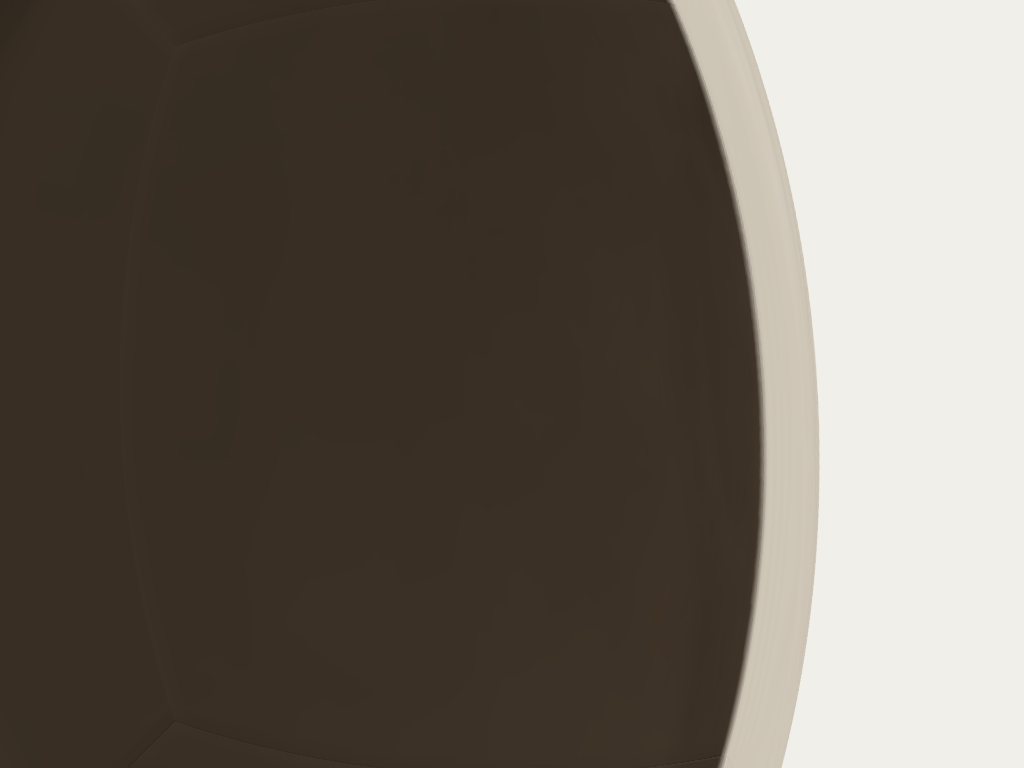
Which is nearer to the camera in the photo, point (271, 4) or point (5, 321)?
point (5, 321)

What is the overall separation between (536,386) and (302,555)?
90mm

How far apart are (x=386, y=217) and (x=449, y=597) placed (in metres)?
0.09

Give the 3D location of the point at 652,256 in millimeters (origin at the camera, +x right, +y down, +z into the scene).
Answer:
(77, -70, 261)

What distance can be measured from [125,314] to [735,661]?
0.62m

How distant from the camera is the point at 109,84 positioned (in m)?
0.05

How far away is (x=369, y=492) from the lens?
0.10 meters

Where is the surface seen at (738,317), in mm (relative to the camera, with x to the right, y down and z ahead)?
(247, -73, 504)

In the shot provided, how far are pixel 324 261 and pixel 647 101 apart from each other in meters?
0.30

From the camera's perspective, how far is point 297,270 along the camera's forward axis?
0.09m

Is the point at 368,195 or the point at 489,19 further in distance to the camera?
the point at 489,19

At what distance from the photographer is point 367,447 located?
0.10 metres

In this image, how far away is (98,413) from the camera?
5.6 cm

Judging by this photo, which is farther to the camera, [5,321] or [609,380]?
[609,380]

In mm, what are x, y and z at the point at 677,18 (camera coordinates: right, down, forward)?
(214, -473, 501)

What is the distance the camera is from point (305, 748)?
7.6 cm

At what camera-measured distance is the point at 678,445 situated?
27.7cm

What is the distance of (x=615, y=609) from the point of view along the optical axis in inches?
7.71

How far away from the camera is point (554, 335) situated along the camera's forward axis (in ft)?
0.54

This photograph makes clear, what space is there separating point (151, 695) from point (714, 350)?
39.9 centimetres

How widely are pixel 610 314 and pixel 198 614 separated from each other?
181 millimetres

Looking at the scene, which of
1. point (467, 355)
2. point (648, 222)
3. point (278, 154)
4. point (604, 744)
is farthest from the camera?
point (648, 222)

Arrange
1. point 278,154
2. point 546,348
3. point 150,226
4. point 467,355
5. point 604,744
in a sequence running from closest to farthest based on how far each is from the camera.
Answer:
point 150,226
point 278,154
point 467,355
point 546,348
point 604,744
